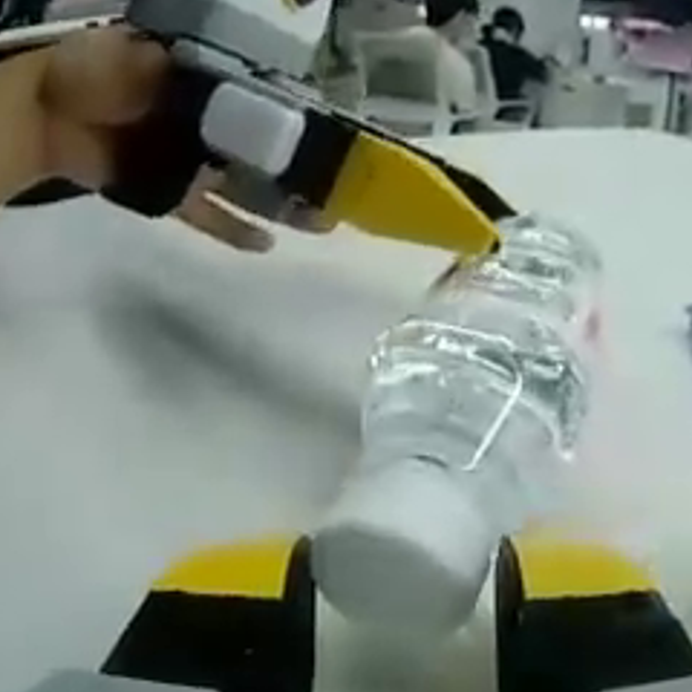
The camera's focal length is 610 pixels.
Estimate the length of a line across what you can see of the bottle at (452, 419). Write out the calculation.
Actual size ≈ 5.0 cm
Edge pixels: (367, 391), (570, 458)
Apparent size = √((570 - 367)² + (458 - 391)²) = 214 px
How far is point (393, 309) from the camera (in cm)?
28.1
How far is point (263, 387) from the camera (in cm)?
21.3
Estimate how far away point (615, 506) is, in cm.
16.0
